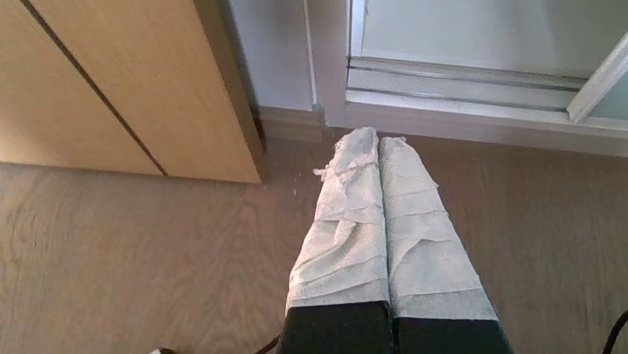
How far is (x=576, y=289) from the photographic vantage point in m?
0.682

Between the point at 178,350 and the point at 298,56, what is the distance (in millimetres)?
437

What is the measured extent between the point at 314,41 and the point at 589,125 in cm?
46.7

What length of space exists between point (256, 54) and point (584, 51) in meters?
0.555

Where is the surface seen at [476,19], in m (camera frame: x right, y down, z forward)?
(0.283, -0.272, 0.801)

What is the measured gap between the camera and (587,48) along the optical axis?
2.541ft

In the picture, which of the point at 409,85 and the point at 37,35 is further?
the point at 409,85

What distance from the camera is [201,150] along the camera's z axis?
2.160ft

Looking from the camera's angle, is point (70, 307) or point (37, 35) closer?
point (37, 35)

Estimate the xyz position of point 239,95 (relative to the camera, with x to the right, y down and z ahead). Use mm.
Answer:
(-88, -98, 565)

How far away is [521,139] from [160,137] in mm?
570

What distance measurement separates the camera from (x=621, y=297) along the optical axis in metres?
0.675

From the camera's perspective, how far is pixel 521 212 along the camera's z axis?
0.734 m

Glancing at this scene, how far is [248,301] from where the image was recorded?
2.276ft

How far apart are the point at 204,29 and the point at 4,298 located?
54.2cm

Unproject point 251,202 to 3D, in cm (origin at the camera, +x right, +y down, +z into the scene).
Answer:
(-9.8, 3.9, 75.6)

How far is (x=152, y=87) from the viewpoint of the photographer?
1.705 ft

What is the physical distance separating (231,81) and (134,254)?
350 millimetres

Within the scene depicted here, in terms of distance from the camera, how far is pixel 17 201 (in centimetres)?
75.9

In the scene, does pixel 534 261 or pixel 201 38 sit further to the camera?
pixel 534 261

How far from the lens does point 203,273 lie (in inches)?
27.99
